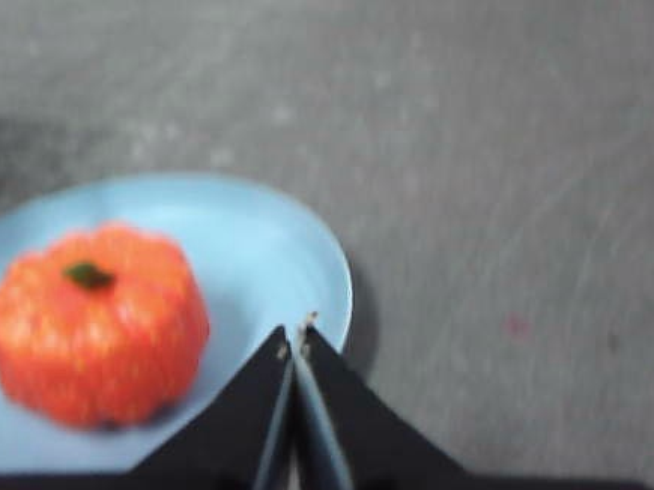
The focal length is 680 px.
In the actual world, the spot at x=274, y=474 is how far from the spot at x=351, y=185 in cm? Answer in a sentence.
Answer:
Going straight from the spot at x=274, y=474 to the spot at x=351, y=185 covers 29.6 cm.
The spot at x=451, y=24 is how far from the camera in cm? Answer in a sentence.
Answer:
The range from the camera to the spot at x=451, y=24 is 57.8 cm.
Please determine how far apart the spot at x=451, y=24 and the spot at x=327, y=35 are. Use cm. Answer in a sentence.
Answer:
The segment joining the spot at x=451, y=24 and the spot at x=327, y=35 has a length of 10.7 cm.
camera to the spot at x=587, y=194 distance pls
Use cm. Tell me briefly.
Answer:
The camera depth at the spot at x=587, y=194 is 36.3 cm.
